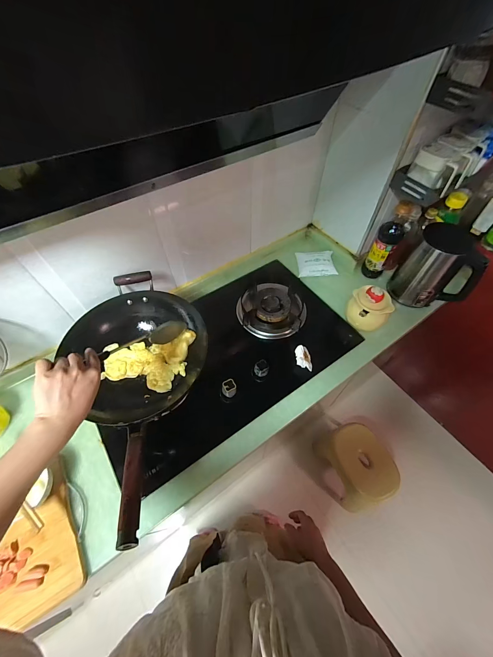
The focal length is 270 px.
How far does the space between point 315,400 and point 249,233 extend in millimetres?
577

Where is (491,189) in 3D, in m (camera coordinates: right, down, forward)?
(0.767, -0.435, 0.835)

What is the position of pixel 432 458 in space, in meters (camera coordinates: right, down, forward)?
(1.036, 0.724, 1.489)

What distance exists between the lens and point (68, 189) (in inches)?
27.64

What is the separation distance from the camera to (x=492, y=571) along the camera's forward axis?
128.4 centimetres

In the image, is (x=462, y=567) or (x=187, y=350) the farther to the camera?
(x=462, y=567)

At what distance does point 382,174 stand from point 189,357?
2.426 feet

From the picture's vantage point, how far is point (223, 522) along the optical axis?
1283mm

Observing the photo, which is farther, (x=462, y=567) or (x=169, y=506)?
(x=462, y=567)

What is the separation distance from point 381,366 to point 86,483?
1547mm

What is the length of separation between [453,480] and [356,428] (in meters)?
0.747

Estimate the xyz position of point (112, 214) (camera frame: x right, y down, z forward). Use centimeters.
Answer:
(-32.0, -27.2, 63.5)

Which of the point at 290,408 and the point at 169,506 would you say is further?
the point at 290,408

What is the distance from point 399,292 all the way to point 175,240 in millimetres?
748

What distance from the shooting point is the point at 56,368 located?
0.364 metres

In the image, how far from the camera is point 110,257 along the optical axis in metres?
0.690

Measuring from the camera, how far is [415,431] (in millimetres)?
1530

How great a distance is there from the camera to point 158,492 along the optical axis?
1.981ft

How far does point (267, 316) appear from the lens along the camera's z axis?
2.725 ft

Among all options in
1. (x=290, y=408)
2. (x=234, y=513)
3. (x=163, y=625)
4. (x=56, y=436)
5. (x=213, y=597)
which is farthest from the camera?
(x=234, y=513)

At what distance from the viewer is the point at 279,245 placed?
3.466 feet

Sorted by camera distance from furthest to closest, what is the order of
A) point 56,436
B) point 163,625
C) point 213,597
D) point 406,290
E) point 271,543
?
point 271,543, point 406,290, point 56,436, point 213,597, point 163,625

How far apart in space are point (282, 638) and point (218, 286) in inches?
33.28
